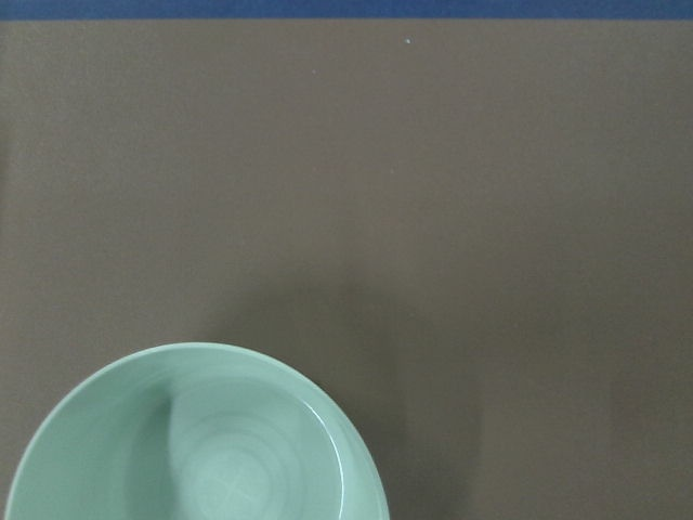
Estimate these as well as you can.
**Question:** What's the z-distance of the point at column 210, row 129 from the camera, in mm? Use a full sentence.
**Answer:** The point at column 210, row 129 has a depth from the camera of 208 millimeters.

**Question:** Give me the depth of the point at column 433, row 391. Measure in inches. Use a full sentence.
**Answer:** Looking through the camera, the point at column 433, row 391 is about 7.7 inches away.

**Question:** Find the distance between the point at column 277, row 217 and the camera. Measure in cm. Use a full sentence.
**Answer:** The estimated depth of the point at column 277, row 217 from the camera is 20.4 centimeters.

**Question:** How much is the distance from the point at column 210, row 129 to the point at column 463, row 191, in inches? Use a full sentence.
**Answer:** The Euclidean distance from the point at column 210, row 129 to the point at column 463, row 191 measures 4.2 inches.

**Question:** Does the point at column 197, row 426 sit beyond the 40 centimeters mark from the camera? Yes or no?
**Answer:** no

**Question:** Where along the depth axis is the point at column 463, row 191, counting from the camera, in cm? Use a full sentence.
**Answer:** The camera is separated from the point at column 463, row 191 by 20.2 centimeters.

